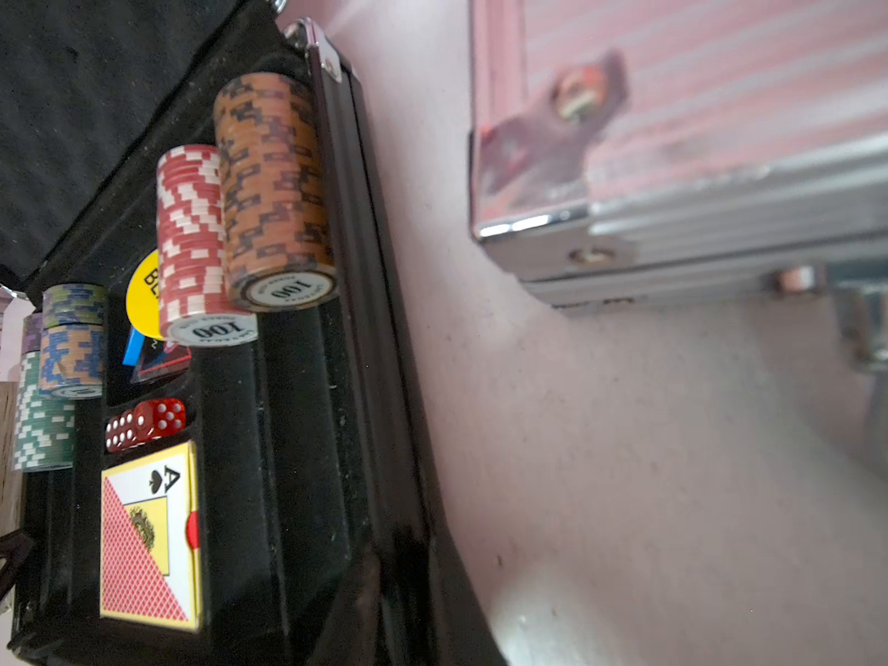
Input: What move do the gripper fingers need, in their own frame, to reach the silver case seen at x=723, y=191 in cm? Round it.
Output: 4 centimetres to the right; 8 centimetres up; 1 centimetre back
